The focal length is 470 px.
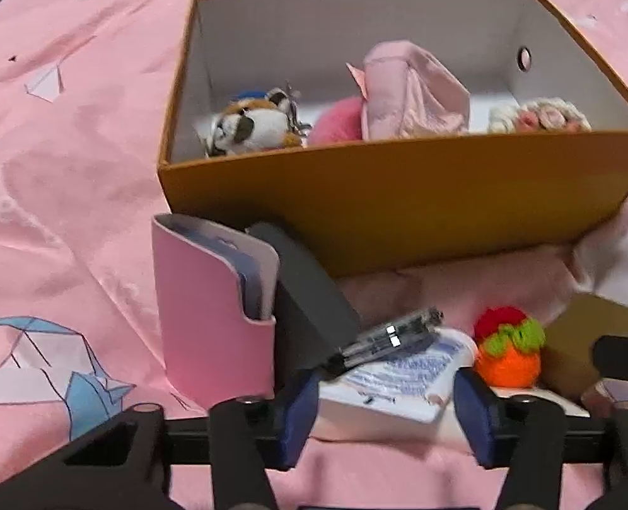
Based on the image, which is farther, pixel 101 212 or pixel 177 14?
pixel 177 14

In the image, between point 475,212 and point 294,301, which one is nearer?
point 294,301

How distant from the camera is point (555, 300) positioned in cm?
29.4

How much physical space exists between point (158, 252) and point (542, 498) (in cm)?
21.5

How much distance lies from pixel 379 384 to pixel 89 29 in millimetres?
584

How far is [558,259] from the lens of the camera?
308 millimetres

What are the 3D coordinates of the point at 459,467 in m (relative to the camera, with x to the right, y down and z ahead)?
(0.064, 0.097, 0.190)

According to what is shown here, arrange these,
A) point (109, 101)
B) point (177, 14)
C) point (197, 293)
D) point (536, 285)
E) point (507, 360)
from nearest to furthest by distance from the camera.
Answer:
point (197, 293) → point (507, 360) → point (536, 285) → point (109, 101) → point (177, 14)

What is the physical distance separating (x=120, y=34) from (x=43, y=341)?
1.435ft

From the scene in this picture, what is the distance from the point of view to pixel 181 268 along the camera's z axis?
22.6 centimetres

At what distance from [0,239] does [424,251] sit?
27.0 centimetres

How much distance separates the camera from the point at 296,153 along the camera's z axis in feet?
0.73

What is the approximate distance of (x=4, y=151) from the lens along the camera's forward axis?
274mm

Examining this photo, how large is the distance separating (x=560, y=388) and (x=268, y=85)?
353 millimetres

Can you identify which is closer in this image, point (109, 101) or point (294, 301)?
point (294, 301)

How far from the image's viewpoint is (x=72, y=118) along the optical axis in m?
0.32

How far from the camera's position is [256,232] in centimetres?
23.2

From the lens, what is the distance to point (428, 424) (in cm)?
20.6

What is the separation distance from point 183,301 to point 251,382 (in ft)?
0.17

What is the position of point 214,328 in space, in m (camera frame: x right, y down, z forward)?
(-0.050, 0.036, 0.227)

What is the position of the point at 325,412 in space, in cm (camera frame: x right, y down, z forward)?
(0.4, 7.2, 20.9)

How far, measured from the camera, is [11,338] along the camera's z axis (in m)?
0.20

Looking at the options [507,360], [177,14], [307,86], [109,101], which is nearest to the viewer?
[507,360]
